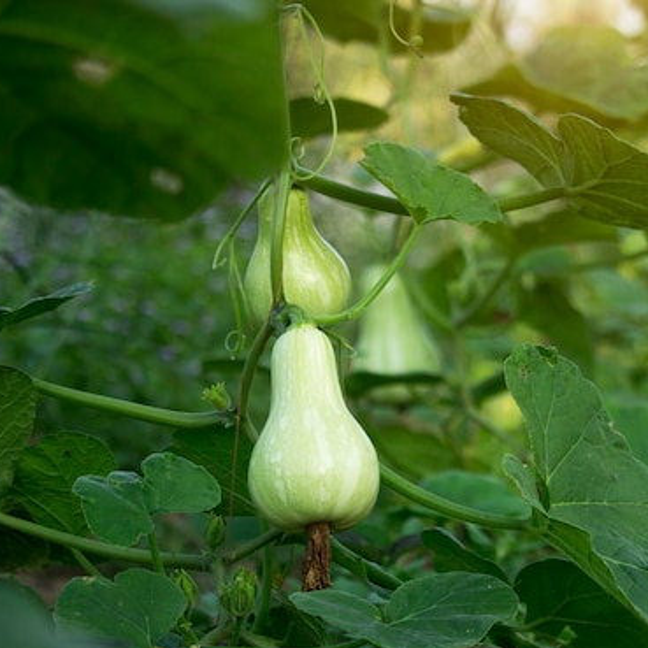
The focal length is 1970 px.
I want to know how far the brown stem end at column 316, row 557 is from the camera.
Its depth is about 49.2 in.

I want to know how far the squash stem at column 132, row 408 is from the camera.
Its depth is about 50.2 in.

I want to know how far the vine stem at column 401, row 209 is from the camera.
Its depth is about 54.3 in.

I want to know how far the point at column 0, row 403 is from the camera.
Its depth is about 51.0 in.

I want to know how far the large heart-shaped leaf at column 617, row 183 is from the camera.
Its depth is about 54.9 in.

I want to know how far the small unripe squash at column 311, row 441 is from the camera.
Its depth is about 48.1 in.

